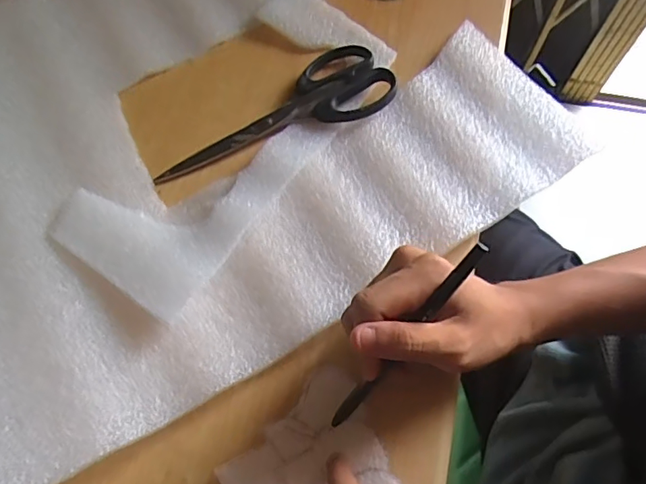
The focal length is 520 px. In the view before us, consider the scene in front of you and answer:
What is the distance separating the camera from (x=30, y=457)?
0.909 ft

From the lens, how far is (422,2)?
49.1 cm

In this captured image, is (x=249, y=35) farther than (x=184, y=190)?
Yes

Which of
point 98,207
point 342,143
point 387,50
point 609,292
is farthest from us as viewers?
point 387,50

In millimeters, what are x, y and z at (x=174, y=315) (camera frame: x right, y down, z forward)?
(-93, 46, 325)

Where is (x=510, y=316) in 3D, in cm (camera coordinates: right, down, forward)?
(10.8, 4.3, 29.8)

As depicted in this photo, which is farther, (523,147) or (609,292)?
(523,147)

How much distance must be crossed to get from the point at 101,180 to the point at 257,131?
121 millimetres

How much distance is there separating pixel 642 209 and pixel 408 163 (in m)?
1.47

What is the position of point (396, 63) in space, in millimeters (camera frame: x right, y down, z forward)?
(63, -153, 446)

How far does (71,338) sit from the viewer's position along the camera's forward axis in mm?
320

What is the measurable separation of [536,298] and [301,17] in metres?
0.31

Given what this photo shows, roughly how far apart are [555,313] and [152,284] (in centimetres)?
25.0

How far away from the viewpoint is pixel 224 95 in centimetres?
43.7

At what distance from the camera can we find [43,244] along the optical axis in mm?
348

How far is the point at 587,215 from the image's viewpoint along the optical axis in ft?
5.26

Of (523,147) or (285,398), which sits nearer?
(285,398)

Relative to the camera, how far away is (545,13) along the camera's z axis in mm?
1180

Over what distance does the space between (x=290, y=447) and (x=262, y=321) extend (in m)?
0.08

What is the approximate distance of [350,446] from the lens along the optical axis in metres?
0.31

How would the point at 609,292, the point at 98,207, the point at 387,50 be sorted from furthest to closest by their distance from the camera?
the point at 387,50, the point at 98,207, the point at 609,292

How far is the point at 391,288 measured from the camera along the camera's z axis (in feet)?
0.89

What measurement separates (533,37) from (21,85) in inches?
46.53
